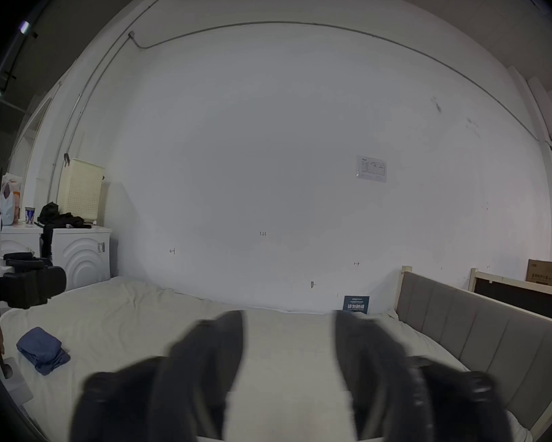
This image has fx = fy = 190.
From the viewpoint of this photo, the point at (438, 331) is 0.54 m away.
The distance from the camera to the point at (168, 343) is 0.57 m.
Seen from the camera, the point at (232, 142) lies at a depth of 1.25 m.
Between the point at (135, 148) and the point at (452, 264), the more distant from the lens is the point at (135, 148).
